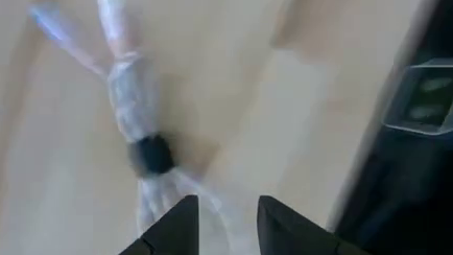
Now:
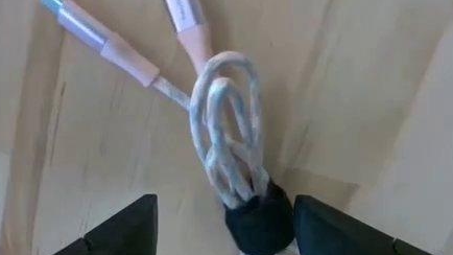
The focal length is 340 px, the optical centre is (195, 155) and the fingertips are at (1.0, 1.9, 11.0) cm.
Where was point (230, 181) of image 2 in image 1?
[132, 127]
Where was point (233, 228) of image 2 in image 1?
[132, 158]
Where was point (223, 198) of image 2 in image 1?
[127, 137]
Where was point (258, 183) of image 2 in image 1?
[150, 132]
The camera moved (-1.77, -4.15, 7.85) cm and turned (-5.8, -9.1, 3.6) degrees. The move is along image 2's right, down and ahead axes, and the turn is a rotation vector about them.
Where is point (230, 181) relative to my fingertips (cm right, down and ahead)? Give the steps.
Same point in image 1: (132, 127)
Lens distortion: small
Without the rotation = (132, 127) rotated by (5.8, 9.1, -3.6) degrees = (184, 95)
Shift in y = 95 - 181 = -86 px
Pixels from centre = 95 - 155 = -60 px
Depth = (focal length * move down - pixels from centre * move ahead) / shift = (340 * (-4.15) - (-60) * 7.85) / (-86) = (-1411 - (-471)) / (-86) = -940 / (-86) = 10.9 cm
Right of the camera = (x - centre x) * depth / focal length = (230 - 195) * 10.9 / 340 = 1.1 cm
Down from the camera = (y - centre y) * depth / focal length = (181 - 155) * 10.9 / 340 = 0.8 cm
Offset = (right, down, depth) - fingertips = (1.1, 0.8, 10.9) - (1.0, 1.9, 11.0) = (0.1, -1.1, -0.1) cm
Between the fingers? maybe
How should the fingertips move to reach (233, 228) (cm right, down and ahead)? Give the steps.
Same point in image 1: (132, 158)
Lens distortion: small
Without the rotation = (132, 158) rotated by (5.8, 9.1, -3.6) degrees = (186, 126)
Shift in y = 126 - 228 = -102 px
Pixels from centre = 126 - 155 = -29 px
Depth = (focal length * move down - pixels from centre * move ahead) / shift = (340 * (-4.15) - (-29) * 7.85) / (-102) = (-1411 - (-227.65)) / (-102) = -1183.35 / (-102) = 11.6 cm
Right of the camera = (x - centre x) * depth / focal length = (233 - 195) * 11.6 / 340 = 1.3 cm
Down from the camera = (y - centre y) * depth / focal length = (228 - 155) * 11.6 / 340 = 2.5 cm
Offset = (right, down, depth) - fingertips = (1.3, 2.5, 11.6) - (1.0, 1.9, 11.0) = (0.3, 0.6, 0.6) cm
Between the fingers? yes
